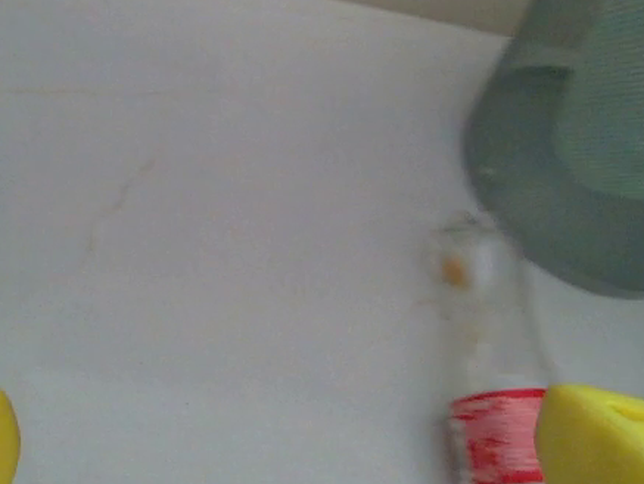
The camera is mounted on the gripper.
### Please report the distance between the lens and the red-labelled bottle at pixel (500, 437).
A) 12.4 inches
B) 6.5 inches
A)

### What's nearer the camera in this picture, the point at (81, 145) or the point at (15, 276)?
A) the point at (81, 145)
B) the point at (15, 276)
B)

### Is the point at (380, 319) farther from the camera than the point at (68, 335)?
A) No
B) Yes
B)

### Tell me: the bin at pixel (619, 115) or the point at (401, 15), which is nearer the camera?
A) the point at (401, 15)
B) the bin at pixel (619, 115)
B)

